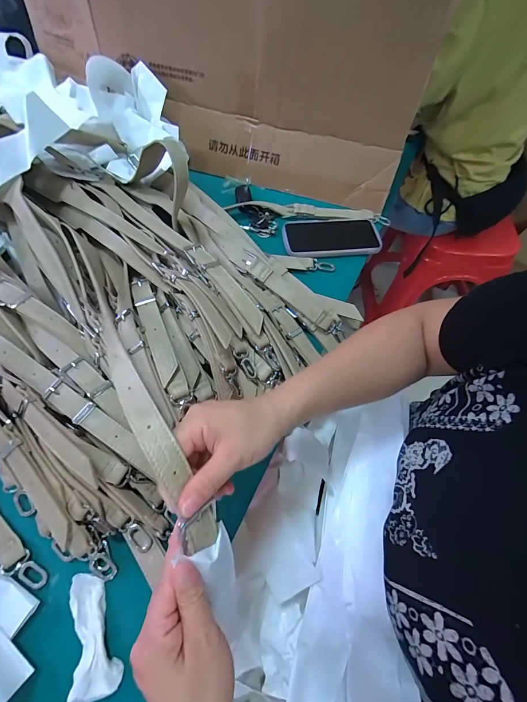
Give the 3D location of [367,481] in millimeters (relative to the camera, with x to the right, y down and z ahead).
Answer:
(132, 166, 408)

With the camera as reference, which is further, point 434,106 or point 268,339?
point 434,106

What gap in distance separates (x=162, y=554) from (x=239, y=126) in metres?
0.710

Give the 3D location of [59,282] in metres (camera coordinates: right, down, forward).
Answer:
(-0.264, -0.088, 0.416)

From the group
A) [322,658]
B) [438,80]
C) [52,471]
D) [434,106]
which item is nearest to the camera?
[52,471]

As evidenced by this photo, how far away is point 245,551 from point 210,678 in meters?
0.214

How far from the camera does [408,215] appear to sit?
2.972ft

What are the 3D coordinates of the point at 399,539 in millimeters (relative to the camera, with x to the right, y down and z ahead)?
(114, 159, 269)

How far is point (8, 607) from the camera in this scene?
0.303m

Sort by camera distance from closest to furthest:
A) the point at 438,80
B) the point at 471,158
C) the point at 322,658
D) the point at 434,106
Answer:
the point at 322,658
the point at 438,80
the point at 434,106
the point at 471,158

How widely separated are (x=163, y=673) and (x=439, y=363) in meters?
0.340

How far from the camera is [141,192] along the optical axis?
57.1cm

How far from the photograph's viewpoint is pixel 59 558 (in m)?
0.336

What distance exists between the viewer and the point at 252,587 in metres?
0.402

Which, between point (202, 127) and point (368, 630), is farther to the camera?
point (202, 127)

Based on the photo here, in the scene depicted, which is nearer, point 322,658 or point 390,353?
point 390,353

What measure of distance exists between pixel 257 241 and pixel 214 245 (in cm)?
11.6

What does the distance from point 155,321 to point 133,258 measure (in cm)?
10.8

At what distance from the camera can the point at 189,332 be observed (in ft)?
1.320

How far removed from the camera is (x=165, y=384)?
1.173 ft

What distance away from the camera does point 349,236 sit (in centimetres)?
60.5

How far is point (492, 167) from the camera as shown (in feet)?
2.496

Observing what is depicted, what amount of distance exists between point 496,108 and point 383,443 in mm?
731
